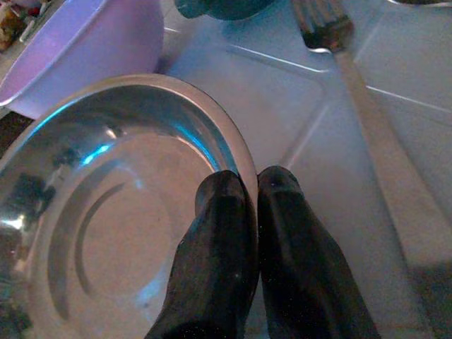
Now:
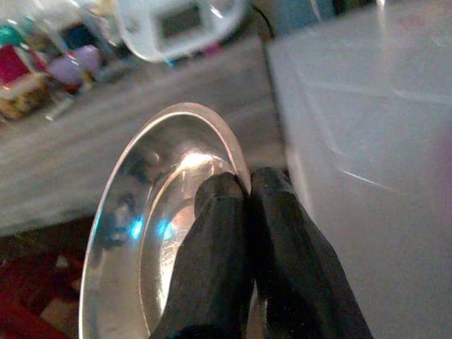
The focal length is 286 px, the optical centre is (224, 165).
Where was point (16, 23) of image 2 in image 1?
out of view
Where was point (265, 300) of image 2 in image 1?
on the gripper
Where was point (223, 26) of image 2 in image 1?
out of view
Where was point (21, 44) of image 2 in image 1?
out of view
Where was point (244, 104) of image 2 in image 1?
out of view
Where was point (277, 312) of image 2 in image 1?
on the gripper
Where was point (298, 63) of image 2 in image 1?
out of view
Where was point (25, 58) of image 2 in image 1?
out of view
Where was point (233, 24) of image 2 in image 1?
out of view
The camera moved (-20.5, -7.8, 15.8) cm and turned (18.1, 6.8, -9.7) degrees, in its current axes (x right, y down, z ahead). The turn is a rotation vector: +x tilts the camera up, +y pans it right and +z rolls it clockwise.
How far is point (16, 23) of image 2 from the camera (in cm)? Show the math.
In image 1: out of view, so can't triangulate
Estimated depth ≈ 77.3 cm
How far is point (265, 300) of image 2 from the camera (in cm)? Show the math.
In image 1: it moves with the camera, so can't triangulate
Estimated depth ≈ 6.6 cm
